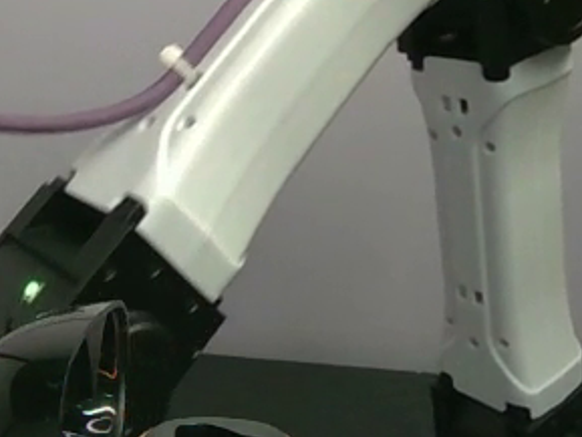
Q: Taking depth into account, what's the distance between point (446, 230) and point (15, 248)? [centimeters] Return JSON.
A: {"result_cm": 22.9}
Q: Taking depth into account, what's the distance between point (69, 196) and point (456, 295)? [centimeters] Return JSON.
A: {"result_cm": 23.2}
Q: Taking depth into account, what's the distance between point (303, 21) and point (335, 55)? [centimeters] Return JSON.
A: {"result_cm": 2.0}
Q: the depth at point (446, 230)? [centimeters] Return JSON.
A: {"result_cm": 45.5}
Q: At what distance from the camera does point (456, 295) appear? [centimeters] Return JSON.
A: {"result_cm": 46.8}
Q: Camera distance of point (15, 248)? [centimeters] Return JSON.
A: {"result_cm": 30.9}
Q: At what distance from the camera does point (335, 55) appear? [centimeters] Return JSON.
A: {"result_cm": 32.9}
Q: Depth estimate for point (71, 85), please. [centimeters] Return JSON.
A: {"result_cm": 83.9}
